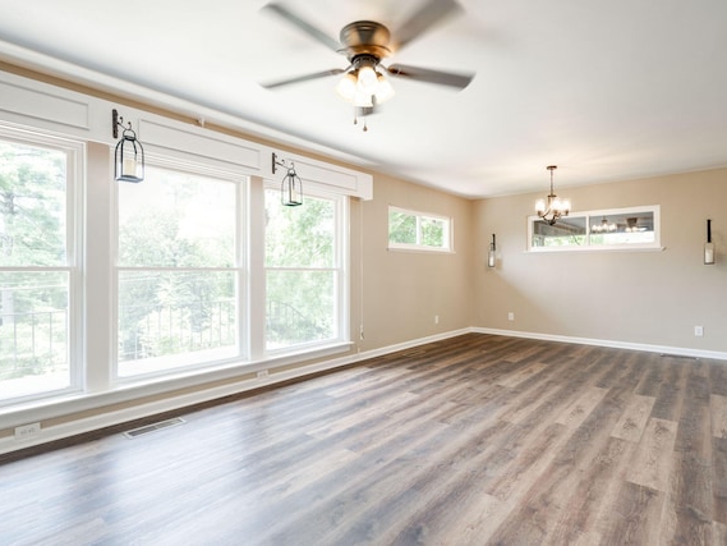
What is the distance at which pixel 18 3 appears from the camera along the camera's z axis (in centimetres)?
210

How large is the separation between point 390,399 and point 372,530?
183 cm

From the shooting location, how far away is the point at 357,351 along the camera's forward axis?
5.19m

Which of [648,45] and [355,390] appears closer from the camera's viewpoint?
[648,45]

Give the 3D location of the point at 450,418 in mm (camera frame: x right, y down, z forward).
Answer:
(710, 1190, 3216)

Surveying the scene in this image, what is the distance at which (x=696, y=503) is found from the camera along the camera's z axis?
6.73 feet

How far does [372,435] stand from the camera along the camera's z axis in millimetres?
2893

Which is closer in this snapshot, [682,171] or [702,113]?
[702,113]

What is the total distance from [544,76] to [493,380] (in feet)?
9.74

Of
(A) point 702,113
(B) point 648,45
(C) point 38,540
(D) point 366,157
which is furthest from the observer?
(D) point 366,157

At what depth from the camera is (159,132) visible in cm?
323

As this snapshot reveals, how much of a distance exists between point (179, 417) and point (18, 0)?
287 cm

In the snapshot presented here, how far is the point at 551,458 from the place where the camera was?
255 centimetres

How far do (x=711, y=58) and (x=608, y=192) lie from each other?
151 inches

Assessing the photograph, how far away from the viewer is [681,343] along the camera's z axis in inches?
216

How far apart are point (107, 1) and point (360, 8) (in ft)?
4.39

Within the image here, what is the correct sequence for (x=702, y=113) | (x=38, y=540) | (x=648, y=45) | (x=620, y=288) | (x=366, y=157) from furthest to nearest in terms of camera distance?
(x=620, y=288), (x=366, y=157), (x=702, y=113), (x=648, y=45), (x=38, y=540)

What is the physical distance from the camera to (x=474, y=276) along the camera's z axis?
7.55m

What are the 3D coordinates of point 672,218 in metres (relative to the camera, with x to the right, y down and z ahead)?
(4.36, -0.77, 5.54)

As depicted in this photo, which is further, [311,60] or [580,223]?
[580,223]

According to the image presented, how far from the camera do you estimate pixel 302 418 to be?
3202 mm

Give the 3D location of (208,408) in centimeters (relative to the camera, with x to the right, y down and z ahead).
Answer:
(-134, 118, 342)

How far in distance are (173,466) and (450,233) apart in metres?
5.70
